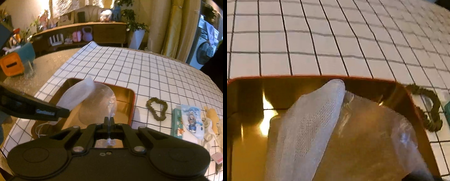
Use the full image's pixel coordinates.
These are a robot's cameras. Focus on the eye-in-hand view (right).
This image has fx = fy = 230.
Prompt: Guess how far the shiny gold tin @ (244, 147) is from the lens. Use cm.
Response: Approximately 20.5 cm

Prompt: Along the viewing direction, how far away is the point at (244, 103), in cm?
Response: Approximately 21.0 cm

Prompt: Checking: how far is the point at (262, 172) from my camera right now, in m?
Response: Approximately 0.195 m

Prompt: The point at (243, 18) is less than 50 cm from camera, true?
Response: Yes

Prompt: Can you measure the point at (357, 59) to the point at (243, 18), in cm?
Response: Approximately 18.3 cm

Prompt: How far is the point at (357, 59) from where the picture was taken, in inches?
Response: Approximately 13.5 in

